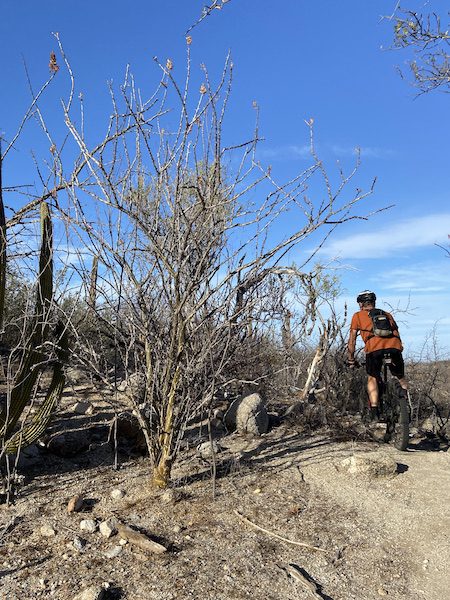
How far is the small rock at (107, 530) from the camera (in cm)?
366.4
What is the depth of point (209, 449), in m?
5.117
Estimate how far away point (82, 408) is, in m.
6.145
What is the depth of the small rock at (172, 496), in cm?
417.6
